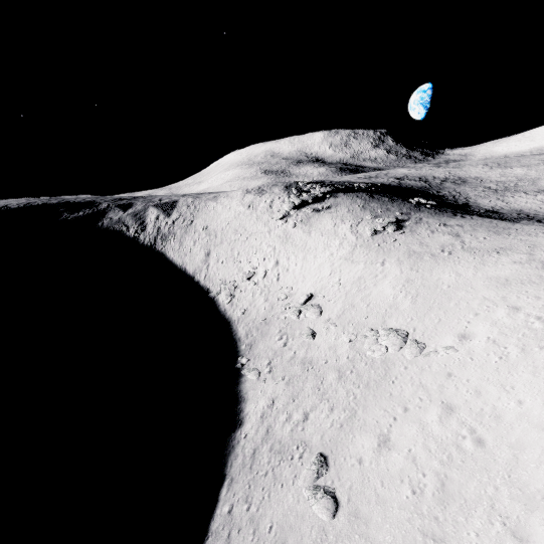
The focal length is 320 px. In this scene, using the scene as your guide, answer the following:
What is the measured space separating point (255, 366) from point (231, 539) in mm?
13258

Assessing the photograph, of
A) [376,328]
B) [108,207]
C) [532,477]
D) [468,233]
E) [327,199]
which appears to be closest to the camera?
[532,477]

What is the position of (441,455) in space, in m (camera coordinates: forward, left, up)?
(12.17, -6.68, -7.19)

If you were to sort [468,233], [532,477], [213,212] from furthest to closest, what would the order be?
[213,212]
[468,233]
[532,477]

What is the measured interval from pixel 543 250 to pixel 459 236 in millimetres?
7985

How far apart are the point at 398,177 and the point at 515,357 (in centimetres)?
7226

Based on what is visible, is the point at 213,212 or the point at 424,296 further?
the point at 213,212

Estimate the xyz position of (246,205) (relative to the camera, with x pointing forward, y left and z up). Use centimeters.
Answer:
(4725, 360, 958)

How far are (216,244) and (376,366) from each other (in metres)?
28.9

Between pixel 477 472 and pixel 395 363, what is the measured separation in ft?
26.9

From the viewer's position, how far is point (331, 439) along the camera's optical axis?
15.6 metres

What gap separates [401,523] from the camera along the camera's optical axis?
10.4 m

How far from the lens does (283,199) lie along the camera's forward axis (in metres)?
46.5

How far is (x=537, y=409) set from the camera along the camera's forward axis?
11.8m

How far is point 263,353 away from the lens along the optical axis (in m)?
26.2

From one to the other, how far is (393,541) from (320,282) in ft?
77.6

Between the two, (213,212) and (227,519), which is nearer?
(227,519)

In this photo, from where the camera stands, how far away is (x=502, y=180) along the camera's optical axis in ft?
207

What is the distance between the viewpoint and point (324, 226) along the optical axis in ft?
130

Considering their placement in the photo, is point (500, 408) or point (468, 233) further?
point (468, 233)

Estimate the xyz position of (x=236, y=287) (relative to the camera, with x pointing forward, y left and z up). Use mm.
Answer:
(36677, 3967, -1754)

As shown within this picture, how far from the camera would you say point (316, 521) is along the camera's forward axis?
38.3 feet

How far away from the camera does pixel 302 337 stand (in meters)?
26.5
